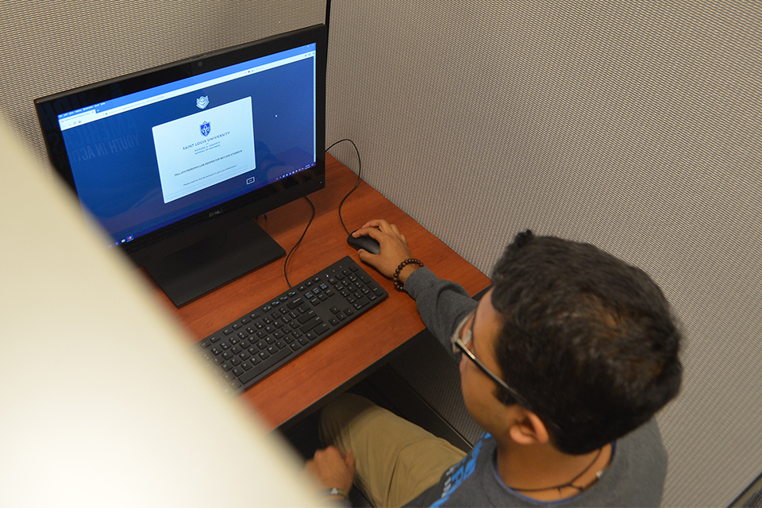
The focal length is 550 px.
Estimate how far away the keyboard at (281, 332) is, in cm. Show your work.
Edges: (218, 371), (372, 278)
True span ≈ 33.4 cm
Apparent span = sqrt((372 - 218)^2 + (371 - 278)^2) = 180 px
Depth = focal length * true span / apparent span = 550 * 33.4 / 180 = 102.1 cm
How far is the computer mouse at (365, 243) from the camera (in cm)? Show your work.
Edges: (346, 238), (380, 246)
True span ≈ 7.5 cm
Apparent span = sqrt((380 - 346)^2 + (246 - 238)^2) = 35 px
Depth = focal length * true span / apparent span = 550 * 7.5 / 35 = 117.9 cm
